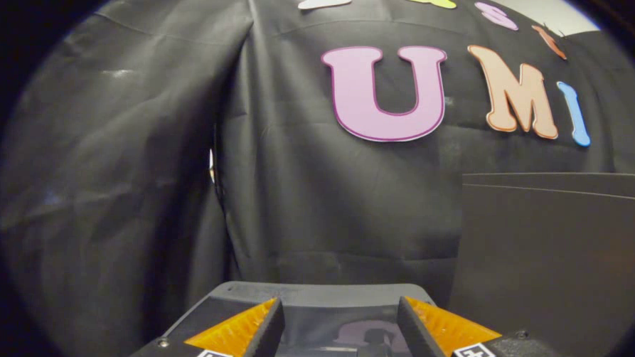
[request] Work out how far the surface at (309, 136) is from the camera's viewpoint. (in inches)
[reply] 20.4 inches
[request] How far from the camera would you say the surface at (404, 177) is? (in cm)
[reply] 48.6 centimetres
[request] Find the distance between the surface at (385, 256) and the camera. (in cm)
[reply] 48.4 centimetres
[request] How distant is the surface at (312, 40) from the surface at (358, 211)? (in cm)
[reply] 53.4 centimetres
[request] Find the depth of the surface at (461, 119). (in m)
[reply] 0.463 metres
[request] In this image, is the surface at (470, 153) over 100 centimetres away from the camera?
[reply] No
